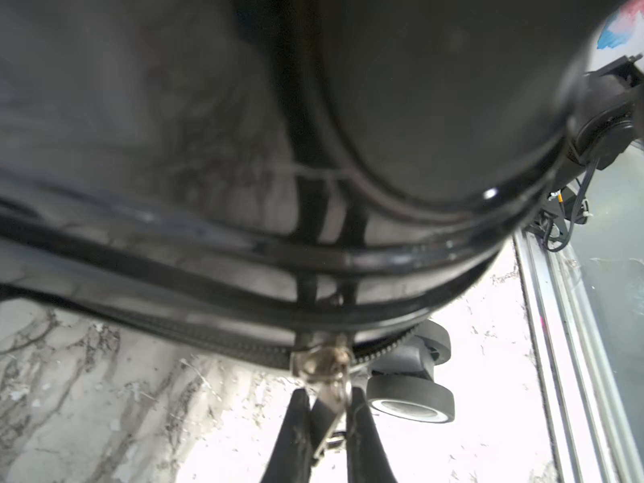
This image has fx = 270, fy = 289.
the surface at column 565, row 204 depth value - 40.5 centimetres
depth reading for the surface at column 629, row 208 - 48.5 centimetres
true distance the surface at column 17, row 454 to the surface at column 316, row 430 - 19.0 centimetres
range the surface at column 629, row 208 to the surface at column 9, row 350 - 81.4 centimetres
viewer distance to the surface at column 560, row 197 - 40.8 centimetres
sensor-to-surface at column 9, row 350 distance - 16.5 centimetres
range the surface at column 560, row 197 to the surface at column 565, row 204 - 1.1 centimetres
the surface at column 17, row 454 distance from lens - 14.6 centimetres
